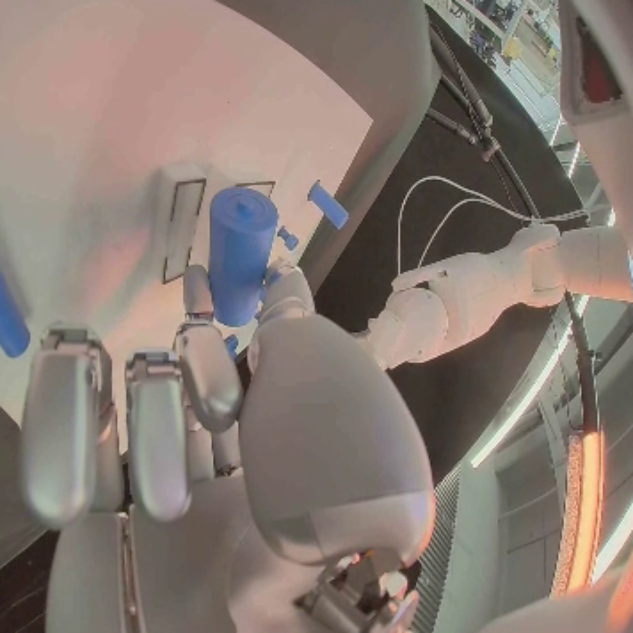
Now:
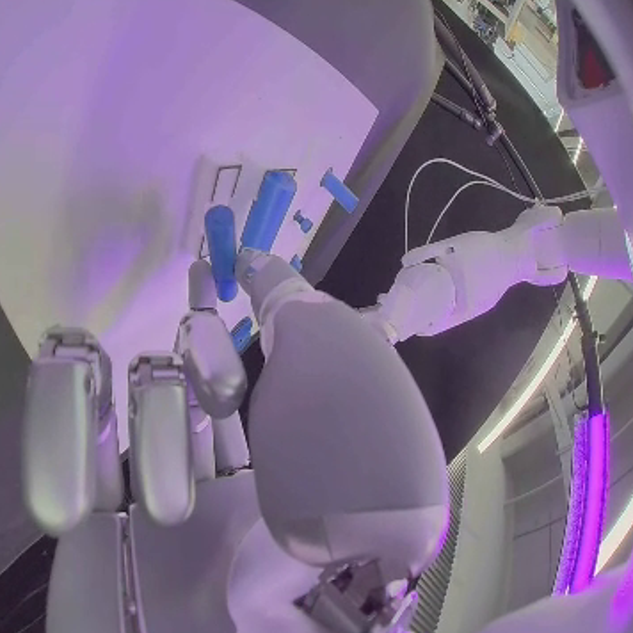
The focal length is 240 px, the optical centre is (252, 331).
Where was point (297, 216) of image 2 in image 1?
[282, 232]
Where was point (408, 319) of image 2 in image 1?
[398, 345]
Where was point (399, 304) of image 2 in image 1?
[389, 331]
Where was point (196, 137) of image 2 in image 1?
[150, 142]
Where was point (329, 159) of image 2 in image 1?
[317, 170]
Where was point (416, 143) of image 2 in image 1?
[410, 160]
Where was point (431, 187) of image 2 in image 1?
[424, 205]
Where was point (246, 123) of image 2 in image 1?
[214, 126]
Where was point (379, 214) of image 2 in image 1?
[371, 232]
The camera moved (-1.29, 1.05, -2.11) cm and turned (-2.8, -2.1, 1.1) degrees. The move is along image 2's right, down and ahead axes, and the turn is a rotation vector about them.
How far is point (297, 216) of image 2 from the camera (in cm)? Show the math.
Same point in image 1: (282, 232)
Lens distortion: too large to triangulate
Depth by eye ≈ 24.0 cm
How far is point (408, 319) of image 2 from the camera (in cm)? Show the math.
Same point in image 1: (398, 345)
Lens distortion: too large to triangulate
Depth by eye ≈ 31.1 cm
